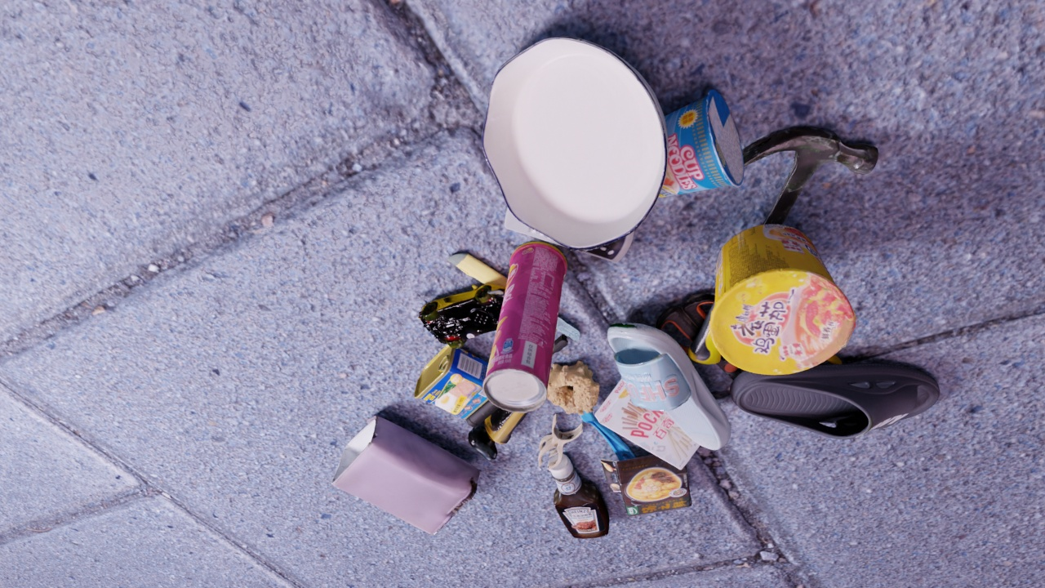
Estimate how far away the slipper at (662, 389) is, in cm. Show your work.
Opposite edges: (629, 324), (708, 449)
Physical span across the line of sight ~ 19.3 cm
Span in the image = sqrt((708 - 629)**2 + (449 - 324)**2) = 148 px
Focal length ~ 750 px
Depth = focal length * physical span / span in the image = 750 * 19.3 / 148 = 97.8 cm
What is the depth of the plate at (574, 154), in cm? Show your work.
Opposite edges: (572, 38), (572, 248)
Physical span across the line of sight ~ 20.8 cm
Span in the image = 248 - 38 = 210 px
Depth = focal length * physical span / span in the image = 750 * 20.8 / 210 = 74.3 cm
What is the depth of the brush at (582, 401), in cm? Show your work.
Opposite edges: (570, 365), (619, 459)
Physical span across the line of sight ~ 15.7 cm
Span in the image = sqrt((619 - 570)**2 + (459 - 365)**2) = 106 px
Depth = focal length * physical span / span in the image = 750 * 15.7 / 106 = 111.1 cm
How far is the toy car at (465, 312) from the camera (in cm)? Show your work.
Opposite edges: (425, 328), (502, 291)
Physical span across the line of sight ~ 11.1 cm
Span in the image = sqrt((502 - 425)**2 + (328 - 291)**2) = 85 px
Depth = focal length * physical span / span in the image = 750 * 11.1 / 85 = 97.9 cm
